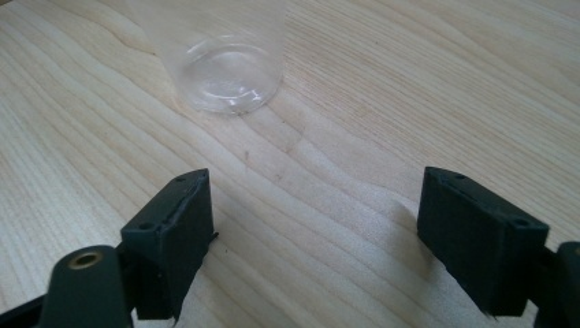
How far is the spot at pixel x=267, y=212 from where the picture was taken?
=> Approximately 10.6 cm.
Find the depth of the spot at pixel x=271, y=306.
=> Depth: 9.0 cm.
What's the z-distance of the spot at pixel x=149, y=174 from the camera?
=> Depth: 11.3 cm.
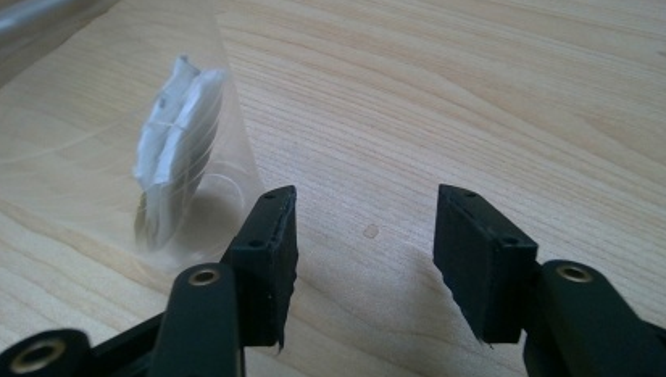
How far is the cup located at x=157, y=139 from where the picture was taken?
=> Approximately 7.7 cm.
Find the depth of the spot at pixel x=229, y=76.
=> Depth: 17.0 cm.
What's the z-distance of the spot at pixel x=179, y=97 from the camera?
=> Depth: 8.4 cm.
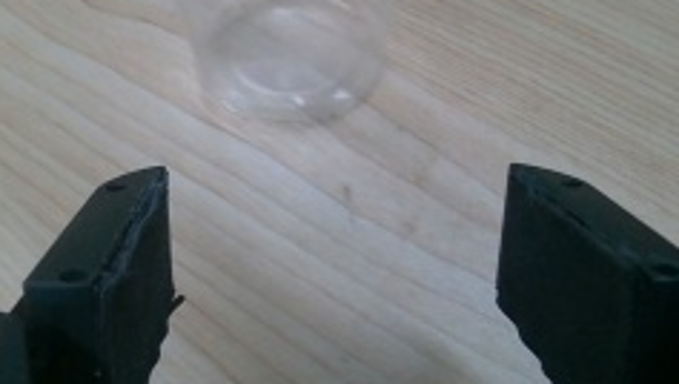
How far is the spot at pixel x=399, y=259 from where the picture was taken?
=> Approximately 13.6 cm.
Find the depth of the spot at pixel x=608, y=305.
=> Depth: 7.4 cm.
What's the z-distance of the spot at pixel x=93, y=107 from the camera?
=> Depth: 15.4 cm.
